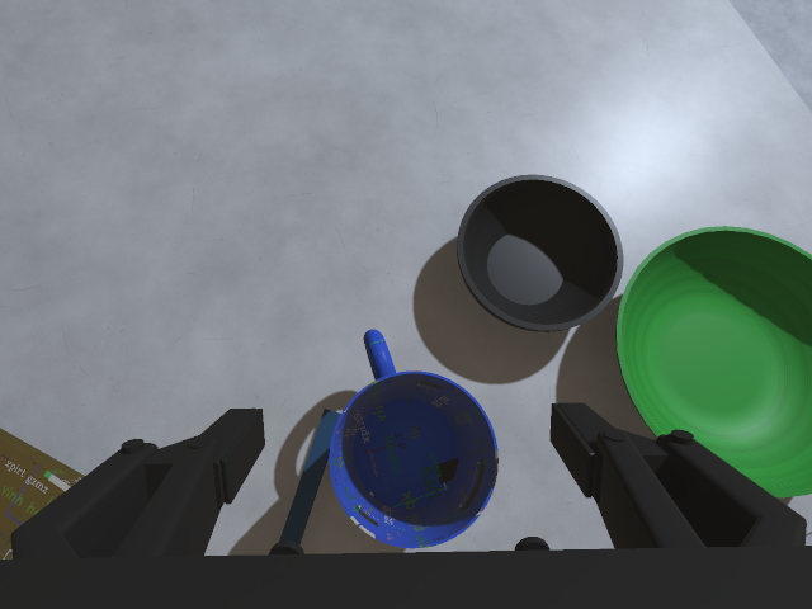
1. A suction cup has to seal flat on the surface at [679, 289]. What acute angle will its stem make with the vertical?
30°
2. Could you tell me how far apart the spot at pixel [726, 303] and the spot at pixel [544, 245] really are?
128 mm
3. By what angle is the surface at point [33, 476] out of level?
11°
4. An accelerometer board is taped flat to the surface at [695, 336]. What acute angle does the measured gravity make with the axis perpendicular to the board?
0°
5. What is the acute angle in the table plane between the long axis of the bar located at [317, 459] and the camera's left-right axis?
73°
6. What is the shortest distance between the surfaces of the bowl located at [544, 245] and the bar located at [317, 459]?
108 mm
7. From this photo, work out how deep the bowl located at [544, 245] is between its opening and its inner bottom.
33 mm
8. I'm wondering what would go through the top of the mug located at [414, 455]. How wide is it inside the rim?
71 mm
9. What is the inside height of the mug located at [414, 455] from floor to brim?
82 mm
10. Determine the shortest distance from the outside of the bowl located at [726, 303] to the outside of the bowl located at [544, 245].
4 mm
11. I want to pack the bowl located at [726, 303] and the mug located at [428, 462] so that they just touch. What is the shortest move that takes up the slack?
93 mm
